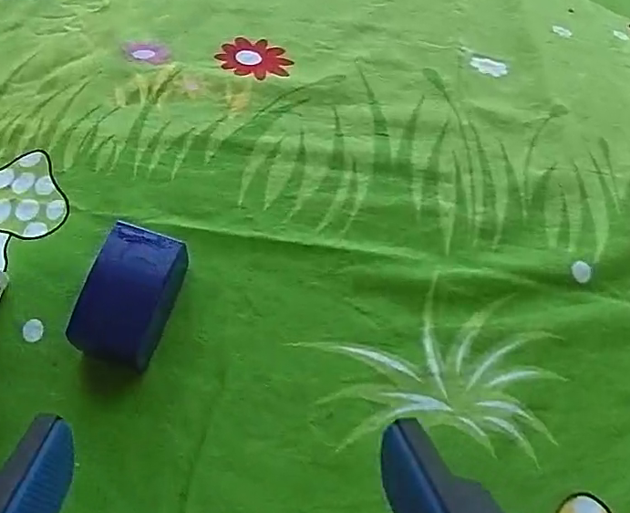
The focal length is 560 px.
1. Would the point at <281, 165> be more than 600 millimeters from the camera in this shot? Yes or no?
No
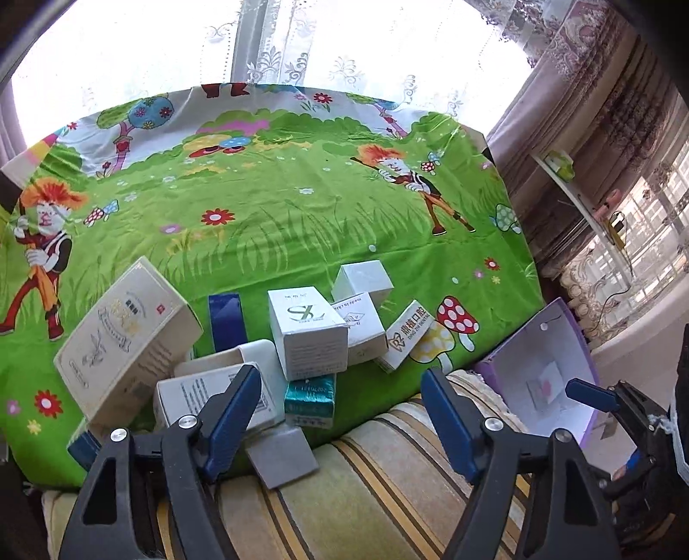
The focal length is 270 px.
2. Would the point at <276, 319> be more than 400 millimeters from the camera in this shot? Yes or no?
No
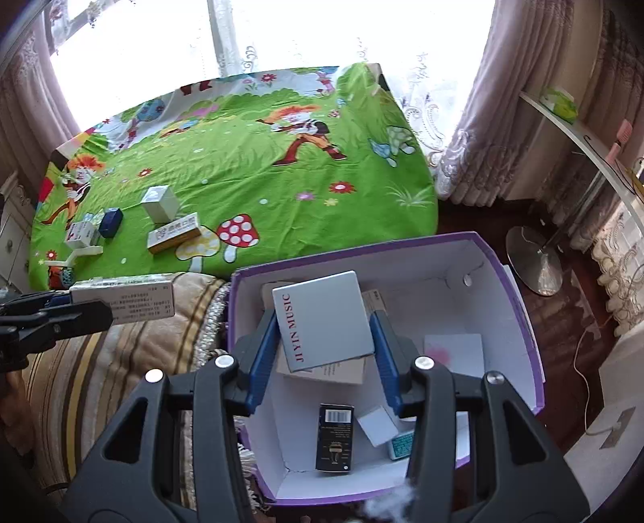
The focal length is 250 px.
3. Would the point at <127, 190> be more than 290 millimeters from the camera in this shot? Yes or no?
Yes
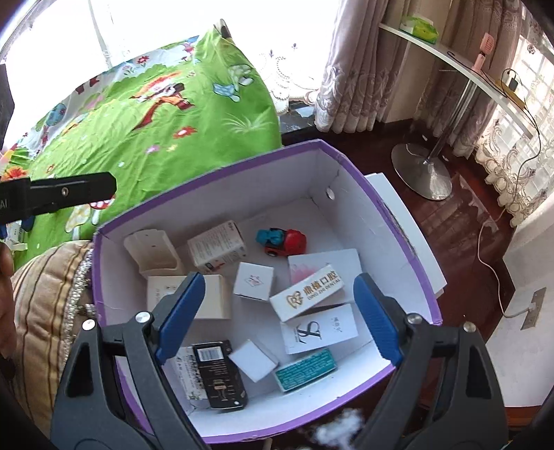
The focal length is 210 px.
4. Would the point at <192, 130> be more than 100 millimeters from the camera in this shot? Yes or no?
Yes
